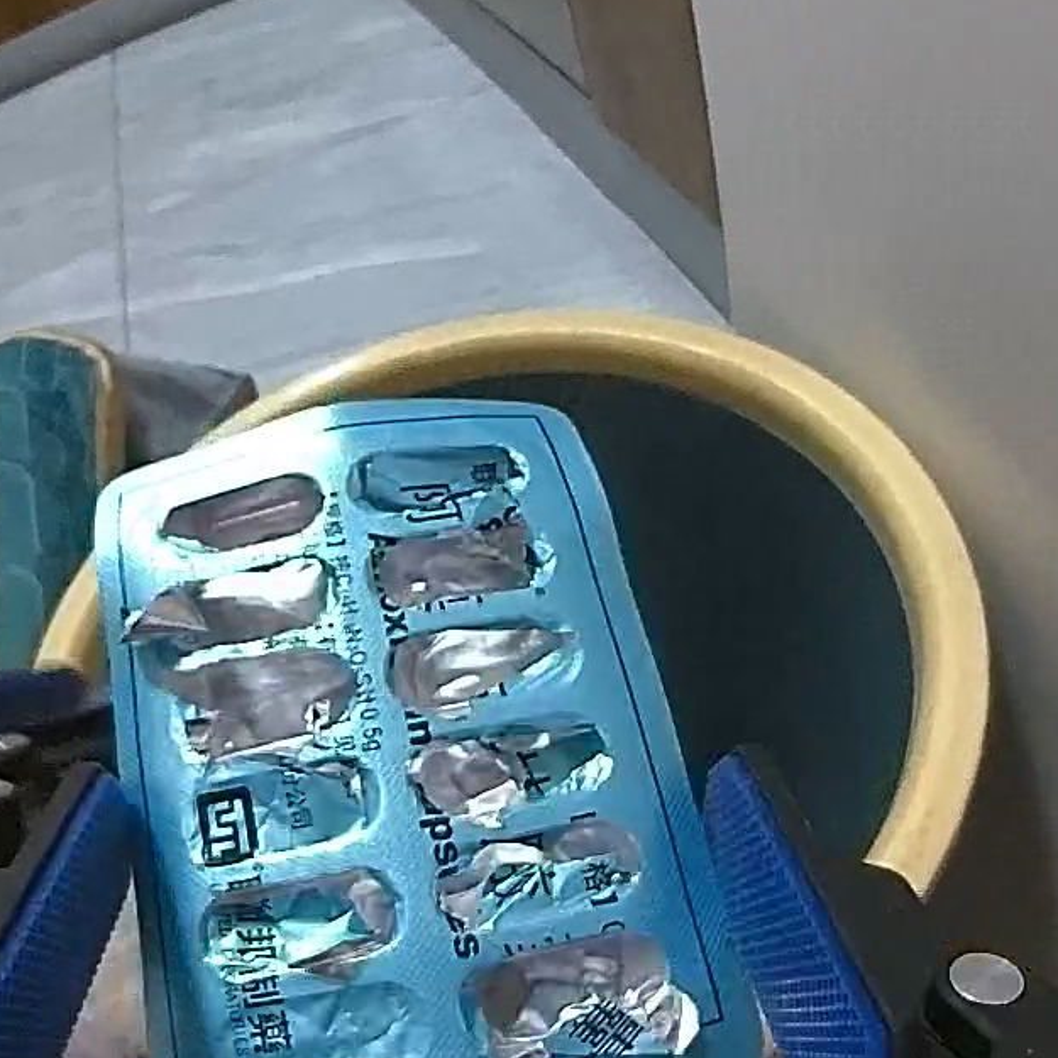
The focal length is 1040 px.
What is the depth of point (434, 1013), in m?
0.104
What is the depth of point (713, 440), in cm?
31.5
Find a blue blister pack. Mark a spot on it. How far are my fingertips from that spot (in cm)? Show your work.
Where the fingertips would meet: at (433, 804), depth ~ 12.9 cm
Blue blister pack: at (425, 881), depth ~ 11.2 cm
Ahead = object depth - fingertip depth = 11.2 - 12.9 = -1.7 cm
Right of the fingertips ~ -0.1 cm
Down from the fingertips ~ 0.4 cm
Total distance = sqrt(ahead**2 + right**2 + down**2) = sqrt((-1.7)**2 + (-0.1)**2 + 0.4**2) = 1.7 cm
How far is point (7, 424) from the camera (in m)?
0.440
